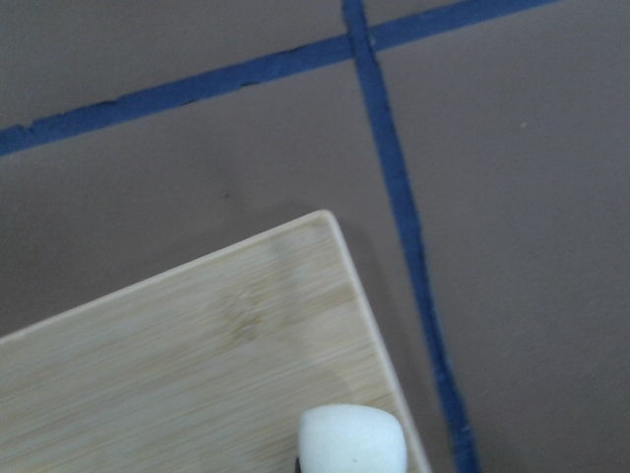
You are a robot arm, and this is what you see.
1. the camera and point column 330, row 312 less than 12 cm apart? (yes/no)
no
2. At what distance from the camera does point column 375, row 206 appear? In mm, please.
182 mm
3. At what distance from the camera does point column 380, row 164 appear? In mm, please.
182 mm
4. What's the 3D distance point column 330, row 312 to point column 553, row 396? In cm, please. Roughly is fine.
10 cm
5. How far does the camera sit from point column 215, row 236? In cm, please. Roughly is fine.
18 cm
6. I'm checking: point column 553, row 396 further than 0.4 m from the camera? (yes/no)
no
